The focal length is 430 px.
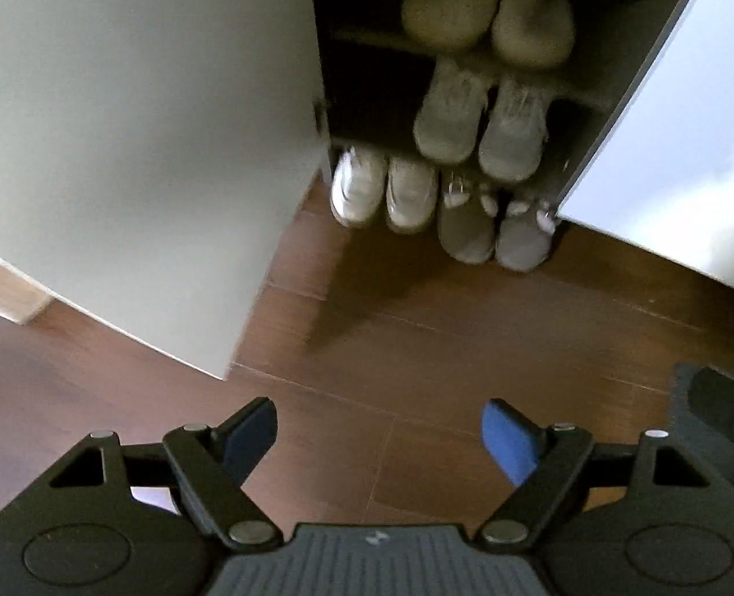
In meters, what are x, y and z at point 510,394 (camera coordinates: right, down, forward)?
(0.229, 0.153, 0.650)

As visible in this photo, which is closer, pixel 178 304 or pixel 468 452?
pixel 178 304

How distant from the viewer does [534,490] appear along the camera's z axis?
0.070m

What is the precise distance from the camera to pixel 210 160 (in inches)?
13.35

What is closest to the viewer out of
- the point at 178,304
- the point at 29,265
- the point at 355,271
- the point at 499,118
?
the point at 29,265

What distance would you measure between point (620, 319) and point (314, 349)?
54.8cm

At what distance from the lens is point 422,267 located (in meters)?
0.721

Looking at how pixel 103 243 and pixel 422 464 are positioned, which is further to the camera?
pixel 422 464

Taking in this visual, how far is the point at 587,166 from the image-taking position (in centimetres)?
46.0

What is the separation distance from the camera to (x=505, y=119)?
0.515 meters

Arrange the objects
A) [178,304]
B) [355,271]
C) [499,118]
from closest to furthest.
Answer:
1. [178,304]
2. [499,118]
3. [355,271]

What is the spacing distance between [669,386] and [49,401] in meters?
1.173

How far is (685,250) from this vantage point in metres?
0.515

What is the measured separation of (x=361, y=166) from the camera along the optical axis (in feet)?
2.073

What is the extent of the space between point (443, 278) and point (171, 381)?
48.8 centimetres

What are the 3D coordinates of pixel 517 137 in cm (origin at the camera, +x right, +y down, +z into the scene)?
(19.6, -21.2, 51.5)

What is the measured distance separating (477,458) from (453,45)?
0.568m

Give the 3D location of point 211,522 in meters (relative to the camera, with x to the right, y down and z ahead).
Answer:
(-0.028, 0.039, 0.064)

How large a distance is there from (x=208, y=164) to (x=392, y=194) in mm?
359

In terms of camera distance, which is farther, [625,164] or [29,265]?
[625,164]

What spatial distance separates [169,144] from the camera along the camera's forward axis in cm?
27.8

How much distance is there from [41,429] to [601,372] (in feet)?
3.404

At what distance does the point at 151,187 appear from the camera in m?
0.278
